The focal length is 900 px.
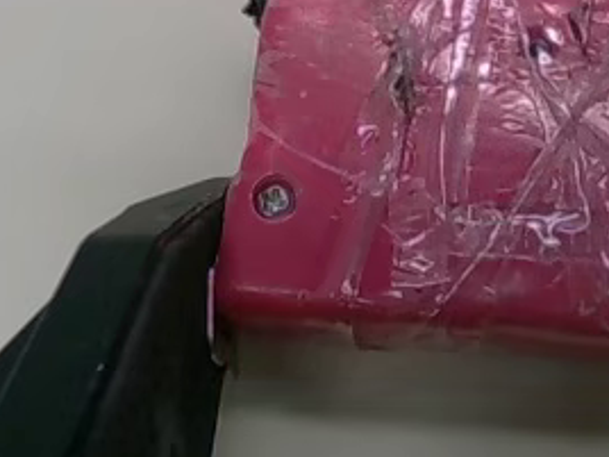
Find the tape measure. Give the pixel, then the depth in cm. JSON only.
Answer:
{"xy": [526, 82], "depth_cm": 8.1}

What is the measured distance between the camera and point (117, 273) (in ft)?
0.251

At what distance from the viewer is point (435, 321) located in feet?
0.259

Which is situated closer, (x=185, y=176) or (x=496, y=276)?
(x=496, y=276)

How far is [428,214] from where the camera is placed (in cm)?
8.0

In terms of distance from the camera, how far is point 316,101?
0.277ft

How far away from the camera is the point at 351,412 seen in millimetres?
94

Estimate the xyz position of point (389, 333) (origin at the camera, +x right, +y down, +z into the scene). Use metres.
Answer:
(0.008, 0.009, 0.082)

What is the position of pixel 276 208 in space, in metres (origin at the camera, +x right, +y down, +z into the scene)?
(-0.002, -0.002, 0.086)

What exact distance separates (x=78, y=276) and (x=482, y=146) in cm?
3.6

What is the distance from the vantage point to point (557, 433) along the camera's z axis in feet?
0.298

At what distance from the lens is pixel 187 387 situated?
0.083 meters

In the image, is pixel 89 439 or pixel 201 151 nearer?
pixel 89 439

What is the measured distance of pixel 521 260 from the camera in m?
0.078

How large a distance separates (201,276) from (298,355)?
1.7 centimetres

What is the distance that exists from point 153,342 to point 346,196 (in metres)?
0.021
